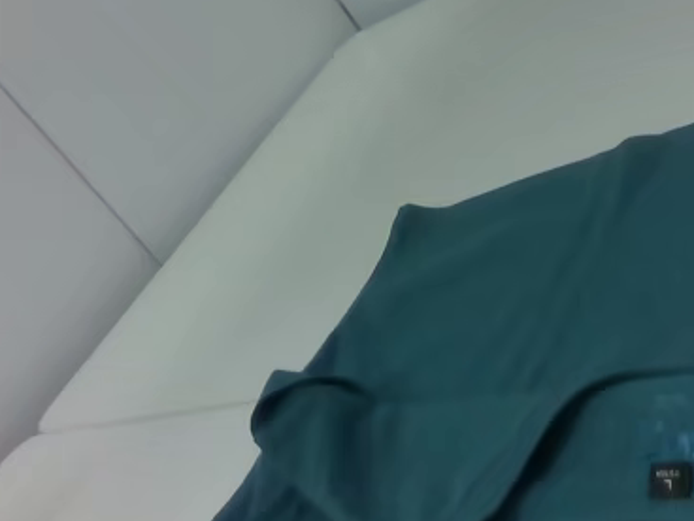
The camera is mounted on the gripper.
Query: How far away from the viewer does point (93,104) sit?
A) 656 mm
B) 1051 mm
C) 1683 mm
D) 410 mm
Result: B
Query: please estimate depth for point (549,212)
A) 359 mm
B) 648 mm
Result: B
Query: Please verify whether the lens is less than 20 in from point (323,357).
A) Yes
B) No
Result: B
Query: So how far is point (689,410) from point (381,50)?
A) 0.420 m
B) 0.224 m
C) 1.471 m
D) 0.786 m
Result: D
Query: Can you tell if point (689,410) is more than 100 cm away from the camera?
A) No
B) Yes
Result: A
